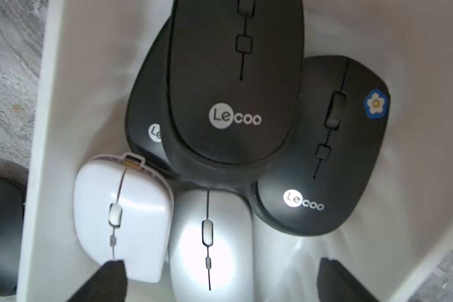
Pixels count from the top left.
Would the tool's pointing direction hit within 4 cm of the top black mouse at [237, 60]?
No.
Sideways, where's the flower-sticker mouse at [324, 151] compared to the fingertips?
Something like 4.8 cm to the right.
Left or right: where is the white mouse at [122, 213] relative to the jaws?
Left.
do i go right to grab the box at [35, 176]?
No.
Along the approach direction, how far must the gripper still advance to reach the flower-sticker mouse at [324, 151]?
Close to 4.8 cm.
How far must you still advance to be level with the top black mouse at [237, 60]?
3.8 cm ahead.
